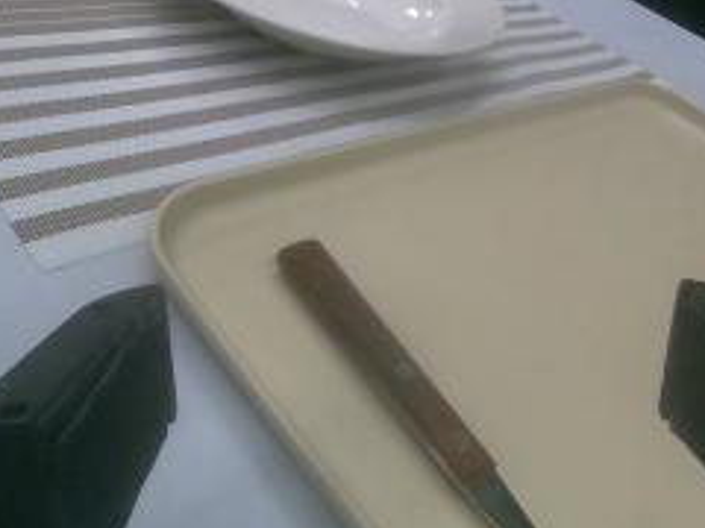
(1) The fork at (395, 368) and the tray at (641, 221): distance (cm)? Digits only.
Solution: 18.6
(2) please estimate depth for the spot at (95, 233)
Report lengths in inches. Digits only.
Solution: 8.7
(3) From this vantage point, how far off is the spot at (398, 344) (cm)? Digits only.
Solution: 20.2
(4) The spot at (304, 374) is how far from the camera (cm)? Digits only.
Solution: 19.6
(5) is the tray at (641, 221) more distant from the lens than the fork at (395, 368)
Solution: Yes
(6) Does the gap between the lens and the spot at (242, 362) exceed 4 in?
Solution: Yes
